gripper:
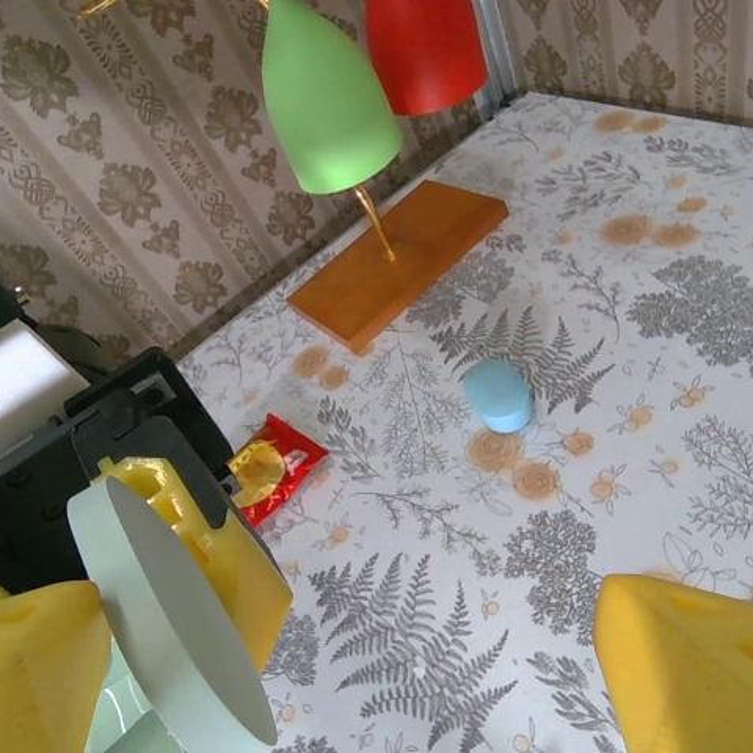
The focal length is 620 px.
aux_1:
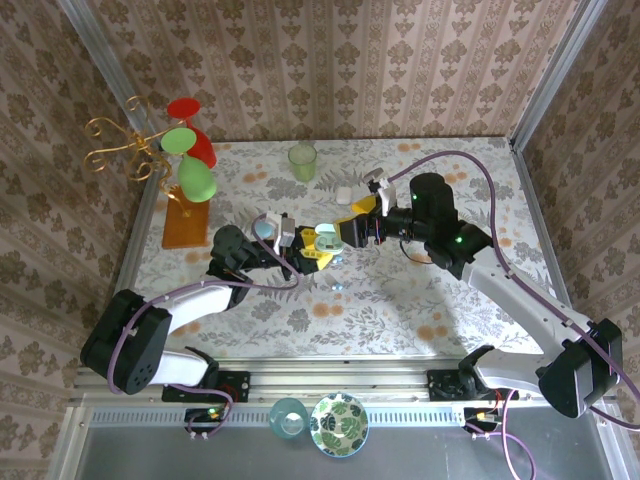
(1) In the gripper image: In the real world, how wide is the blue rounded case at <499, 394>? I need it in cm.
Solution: 4.2 cm.
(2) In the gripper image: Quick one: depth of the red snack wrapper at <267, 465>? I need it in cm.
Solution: 50.3 cm.
